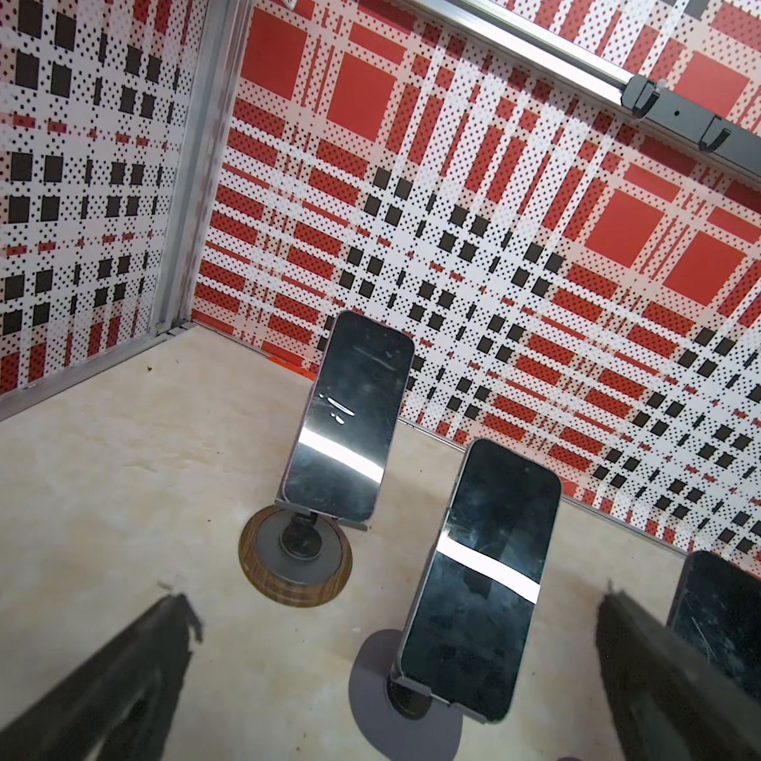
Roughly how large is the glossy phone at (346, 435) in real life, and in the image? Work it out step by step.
True size ≈ 14.4 cm
Endpoints: (322, 513), (382, 325)
Size in pixels = √((382 - 322)² + (513 - 325)²) = 197 px
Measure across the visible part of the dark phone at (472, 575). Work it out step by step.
True size ≈ 7.2 cm
Endpoints: (429, 561), (537, 596)
Size in pixels = √((537 - 429)² + (596 - 561)²) = 114 px
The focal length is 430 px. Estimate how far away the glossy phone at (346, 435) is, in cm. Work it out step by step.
Depth = focal length × true size / size in pixels = 430 × 14.4 / 197 = 31.4 cm
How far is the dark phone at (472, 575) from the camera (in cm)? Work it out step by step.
Depth = focal length × true size / size in pixels = 430 × 7.2 / 114 = 27.2 cm
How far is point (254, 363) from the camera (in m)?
0.584
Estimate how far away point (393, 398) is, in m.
0.345
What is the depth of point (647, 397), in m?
0.626
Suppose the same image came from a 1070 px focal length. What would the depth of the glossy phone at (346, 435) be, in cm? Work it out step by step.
Depth = focal length × true size / size in pixels = 1070 × 14.4 / 197 = 78.2 cm
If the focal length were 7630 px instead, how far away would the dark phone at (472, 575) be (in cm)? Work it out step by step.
Depth = focal length × true size / size in pixels = 7630 × 7.2 / 114 = 481.9 cm
